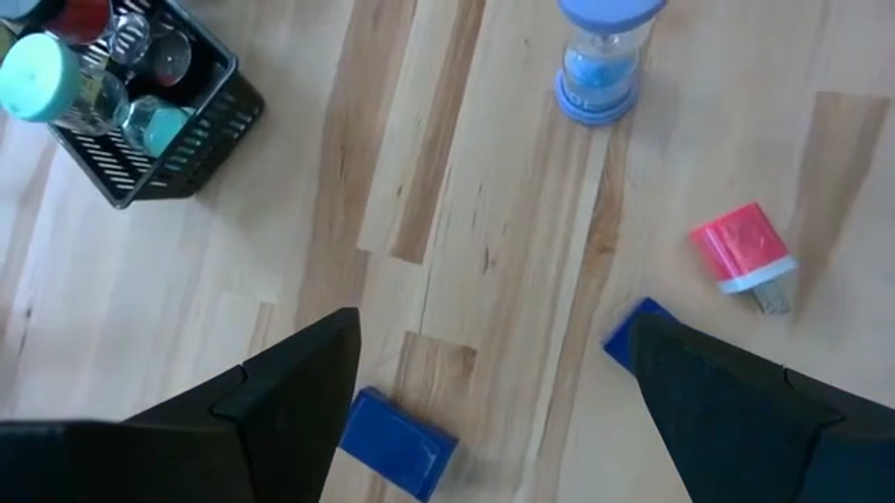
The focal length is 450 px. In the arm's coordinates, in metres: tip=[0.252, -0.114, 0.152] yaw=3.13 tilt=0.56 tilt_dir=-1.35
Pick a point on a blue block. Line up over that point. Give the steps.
Blue block: pixel (399, 446)
Going straight down, the gripper lands at: (508, 339)
Error right in the image ~ -0.060 m
Error up in the image ~ -0.057 m
Image right, in the arm's axes = (cos(yaw), sin(yaw)) = (cos(3.13), sin(3.13)) = (-1.000, 0.012)
Image up, in the arm's axes = (-sin(yaw), cos(yaw)) = (-0.012, -1.000)
Move = error right * image right + error up * image up = -0.060 * (-1.000, 0.012) + (-0.057) * (-0.012, -1.000) = (0.061, 0.056) m
Target = tip + move = (0.252, -0.114) + (0.061, 0.056) = (0.313, -0.058) m
Distance to move = sqrt(0.061**2 + 0.056**2) = 0.083 m
Lined up before the move (within 0.02 m)? 0.083 >= 0.02, so no
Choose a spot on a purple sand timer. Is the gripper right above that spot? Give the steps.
Purple sand timer: pixel (597, 77)
Going straight down, the gripper lands at: (508, 339)
Error right in the image ~ 0.048 m
Error up in the image ~ 0.125 m
Image right, in the arm's axes = (cos(yaw), sin(yaw)) = (cos(3.13), sin(3.13)) = (-1.000, 0.012)
Image up, in the arm's axes = (-sin(yaw), cos(yaw)) = (-0.012, -1.000)
Move = error right * image right + error up * image up = 0.048 * (-1.000, 0.012) + 0.125 * (-0.012, -1.000) = (-0.050, -0.124) m
Target = tip + move = (0.252, -0.114) + (-0.050, -0.124) = (0.202, -0.238) m
Distance to move = sqrt((-0.050)**2 + (-0.124)**2) = 0.134 m
Lined up (within 0.02 m)? 0.134 >= 0.02, so no
